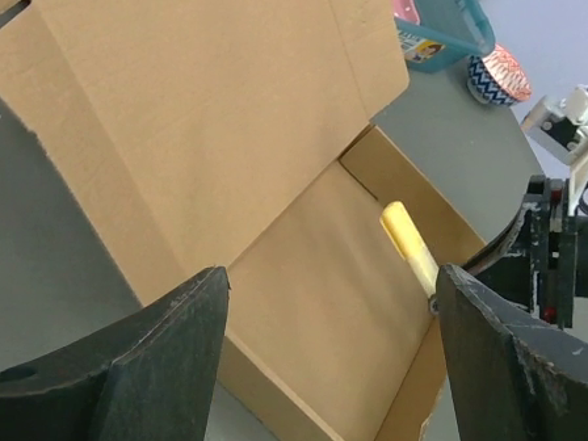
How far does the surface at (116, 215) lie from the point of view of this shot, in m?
0.258 m.
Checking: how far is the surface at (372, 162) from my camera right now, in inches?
19.9 in.
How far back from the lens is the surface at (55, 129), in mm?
235 mm.
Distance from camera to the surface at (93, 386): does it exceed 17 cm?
Nope.
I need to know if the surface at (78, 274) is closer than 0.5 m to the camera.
Yep.
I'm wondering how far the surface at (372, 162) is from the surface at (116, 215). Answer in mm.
303 mm.
